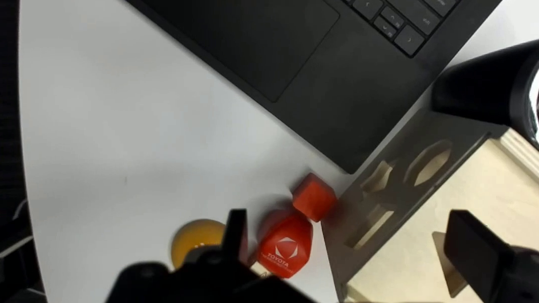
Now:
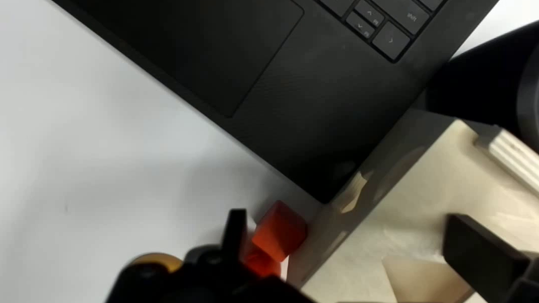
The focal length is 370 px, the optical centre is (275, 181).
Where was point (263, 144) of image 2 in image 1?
[302, 124]
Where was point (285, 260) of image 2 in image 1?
[318, 224]
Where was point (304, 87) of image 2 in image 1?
[337, 77]
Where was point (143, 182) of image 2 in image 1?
[197, 158]
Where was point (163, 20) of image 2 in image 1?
[222, 20]
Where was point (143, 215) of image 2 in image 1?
[195, 186]
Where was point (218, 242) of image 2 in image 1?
[259, 209]
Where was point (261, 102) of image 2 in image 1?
[301, 90]
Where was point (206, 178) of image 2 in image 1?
[251, 154]
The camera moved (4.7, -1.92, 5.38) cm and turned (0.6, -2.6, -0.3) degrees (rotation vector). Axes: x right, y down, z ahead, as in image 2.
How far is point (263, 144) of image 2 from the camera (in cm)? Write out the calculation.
In image 1: (302, 124)
Lens distortion: small
With the camera's turn undone = (302, 124) rotated by (-0.6, 2.6, 0.3) degrees = (319, 128)
Disparity in x = 319 - 263 = 56 px
Pixels from centre = 319 - 275 = 44 px
Depth = (focal length * move right - pixels from centre * move ahead) / disparity = (370 * 4.7 - 44 * 5.38) / 56 = (1739 - 236.72) / 56 = 1502.28 / 56 = 26.8 cm
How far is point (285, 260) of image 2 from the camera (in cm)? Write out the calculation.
In image 1: (318, 224)
Lens distortion: small
With the camera's turn undone = (318, 224) rotated by (-0.6, 2.6, 0.3) degrees = (335, 228)
Disparity in x = 335 - 285 = 50 px
Pixels from centre = 335 - 275 = 60 px
Depth = (focal length * move right - pixels from centre * move ahead) / disparity = (370 * 4.7 - 60 * 5.38) / 50 = (1739 - 322.8) / 50 = 1416.2 / 50 = 28.3 cm
